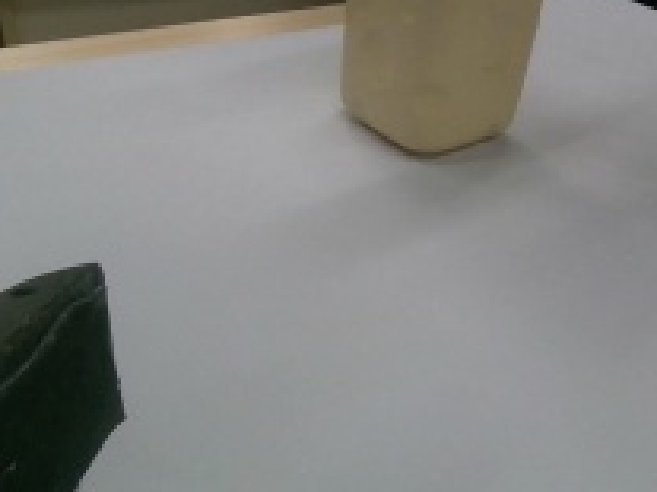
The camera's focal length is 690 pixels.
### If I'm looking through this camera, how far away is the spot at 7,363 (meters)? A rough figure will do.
0.07

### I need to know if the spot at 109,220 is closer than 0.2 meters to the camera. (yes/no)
No

